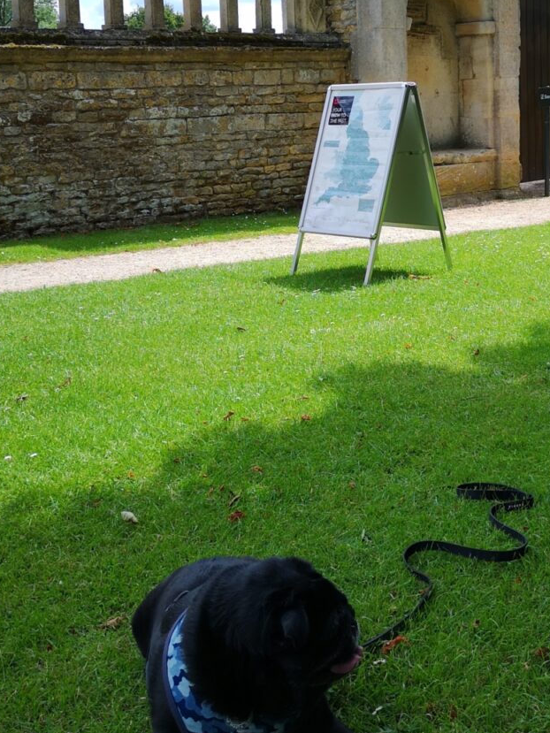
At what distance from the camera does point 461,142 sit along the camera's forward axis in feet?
41.6

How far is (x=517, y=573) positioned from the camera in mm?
2815

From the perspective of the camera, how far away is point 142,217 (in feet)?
34.3

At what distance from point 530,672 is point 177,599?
0.88 m

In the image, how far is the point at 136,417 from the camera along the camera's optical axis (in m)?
4.28

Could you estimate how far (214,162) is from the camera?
10.8 meters

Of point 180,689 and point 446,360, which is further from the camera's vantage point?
point 446,360

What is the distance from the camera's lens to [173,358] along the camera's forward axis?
511cm

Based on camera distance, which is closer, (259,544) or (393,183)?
(259,544)

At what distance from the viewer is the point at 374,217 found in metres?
6.71

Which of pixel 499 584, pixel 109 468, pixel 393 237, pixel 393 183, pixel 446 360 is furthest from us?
pixel 393 237

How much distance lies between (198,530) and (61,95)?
7425mm

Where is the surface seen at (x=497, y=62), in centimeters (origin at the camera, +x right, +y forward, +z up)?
(290, 1190, 397)

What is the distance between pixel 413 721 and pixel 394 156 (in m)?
5.25

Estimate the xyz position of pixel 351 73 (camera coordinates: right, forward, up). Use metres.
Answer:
(0.93, 11.41, 3.62)

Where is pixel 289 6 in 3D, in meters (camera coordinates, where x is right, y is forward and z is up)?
(0.16, 11.25, 4.40)

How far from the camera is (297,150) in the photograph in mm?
11347

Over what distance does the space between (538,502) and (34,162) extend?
7636 millimetres

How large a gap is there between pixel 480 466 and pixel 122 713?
1662mm

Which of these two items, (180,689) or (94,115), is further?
(94,115)

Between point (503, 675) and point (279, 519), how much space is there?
3.40 ft

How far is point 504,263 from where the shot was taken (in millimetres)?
7394

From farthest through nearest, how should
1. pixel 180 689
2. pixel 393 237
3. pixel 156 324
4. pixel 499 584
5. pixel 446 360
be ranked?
1. pixel 393 237
2. pixel 156 324
3. pixel 446 360
4. pixel 499 584
5. pixel 180 689
